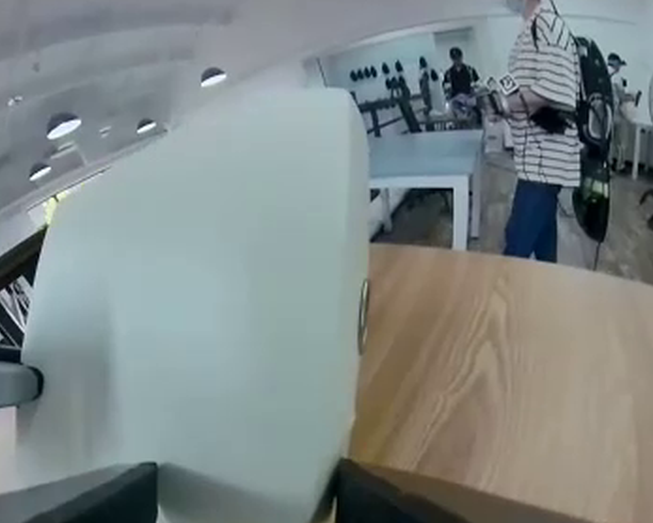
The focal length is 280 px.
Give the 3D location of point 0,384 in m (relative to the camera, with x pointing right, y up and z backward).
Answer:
(-0.187, -0.063, -0.085)

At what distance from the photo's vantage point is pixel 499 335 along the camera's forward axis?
0.335 m

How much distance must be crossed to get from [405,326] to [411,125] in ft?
8.804

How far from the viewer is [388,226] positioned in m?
2.510

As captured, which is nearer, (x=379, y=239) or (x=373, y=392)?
(x=373, y=392)

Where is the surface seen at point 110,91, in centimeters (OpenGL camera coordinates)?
(-436.5, 408.8, -485.9)

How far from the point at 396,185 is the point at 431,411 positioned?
103.3 centimetres

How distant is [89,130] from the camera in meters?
4.971

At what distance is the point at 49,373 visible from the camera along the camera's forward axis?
0.113m

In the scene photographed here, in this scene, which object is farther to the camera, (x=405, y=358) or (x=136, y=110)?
(x=136, y=110)

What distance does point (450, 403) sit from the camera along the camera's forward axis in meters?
0.265

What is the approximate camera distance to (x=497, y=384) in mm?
275

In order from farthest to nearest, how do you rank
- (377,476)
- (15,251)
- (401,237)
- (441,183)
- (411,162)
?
(401,237) > (411,162) > (441,183) > (15,251) > (377,476)

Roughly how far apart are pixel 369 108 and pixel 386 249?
2371 mm

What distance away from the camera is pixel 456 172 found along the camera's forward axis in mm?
1078

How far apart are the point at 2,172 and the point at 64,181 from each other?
1512 mm

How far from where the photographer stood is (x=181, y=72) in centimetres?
578.0

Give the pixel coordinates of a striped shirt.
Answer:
(550, 72)
